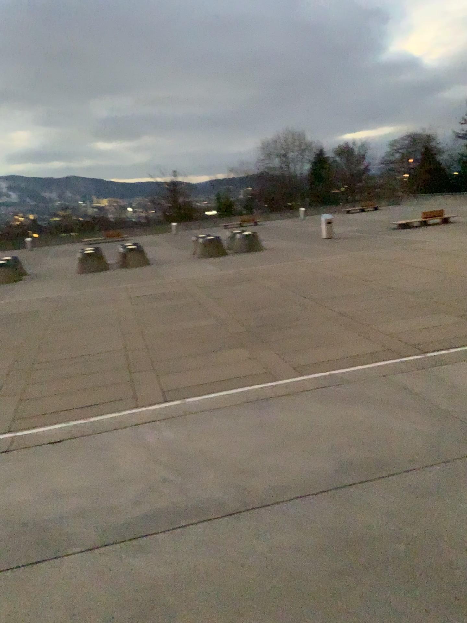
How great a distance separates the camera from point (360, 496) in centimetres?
271

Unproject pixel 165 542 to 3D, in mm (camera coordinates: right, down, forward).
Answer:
(-325, 1154, 2510)

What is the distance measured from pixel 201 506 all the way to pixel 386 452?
1.17 m

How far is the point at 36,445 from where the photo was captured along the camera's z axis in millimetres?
3748

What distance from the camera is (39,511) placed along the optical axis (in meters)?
2.89

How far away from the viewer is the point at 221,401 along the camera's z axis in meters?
4.27

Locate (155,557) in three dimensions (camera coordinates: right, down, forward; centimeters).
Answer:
(-36, 118, 241)

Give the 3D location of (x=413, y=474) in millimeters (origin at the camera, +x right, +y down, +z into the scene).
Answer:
(1001, 939, 2861)

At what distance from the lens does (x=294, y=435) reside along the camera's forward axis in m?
3.50

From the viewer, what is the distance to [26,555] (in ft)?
8.28

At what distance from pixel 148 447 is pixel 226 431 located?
0.56 metres

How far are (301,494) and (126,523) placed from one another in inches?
36.9

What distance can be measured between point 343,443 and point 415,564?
1.14 metres

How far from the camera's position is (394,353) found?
4902 millimetres

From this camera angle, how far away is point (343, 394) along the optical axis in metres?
4.13

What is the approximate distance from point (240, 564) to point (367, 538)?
1.96ft

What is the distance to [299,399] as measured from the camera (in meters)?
4.16
